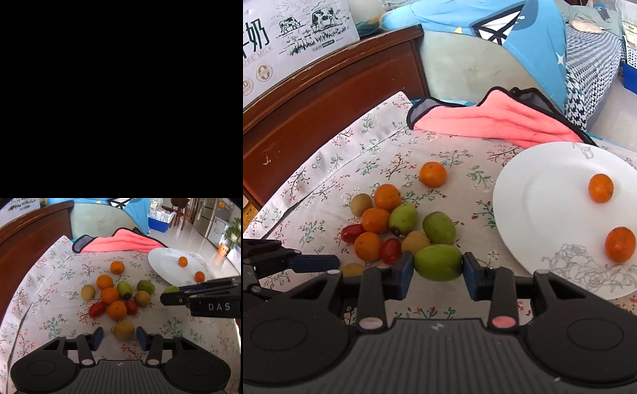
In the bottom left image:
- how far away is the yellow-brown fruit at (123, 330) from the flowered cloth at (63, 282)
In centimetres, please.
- 17.4 centimetres.
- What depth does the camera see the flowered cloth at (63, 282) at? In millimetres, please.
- 227 millimetres.
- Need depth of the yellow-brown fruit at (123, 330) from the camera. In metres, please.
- 0.152 metres.
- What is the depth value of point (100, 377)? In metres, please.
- 0.048 metres.
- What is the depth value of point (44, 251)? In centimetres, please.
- 25.6 centimetres.
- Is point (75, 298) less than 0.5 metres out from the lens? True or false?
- True.
